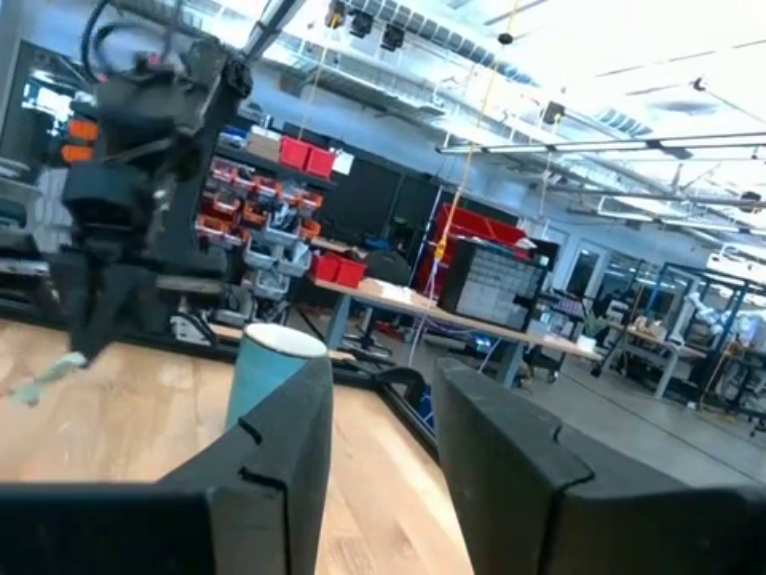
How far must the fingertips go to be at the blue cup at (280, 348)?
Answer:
403 millimetres.
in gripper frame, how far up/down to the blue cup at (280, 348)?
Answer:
176 millimetres down.
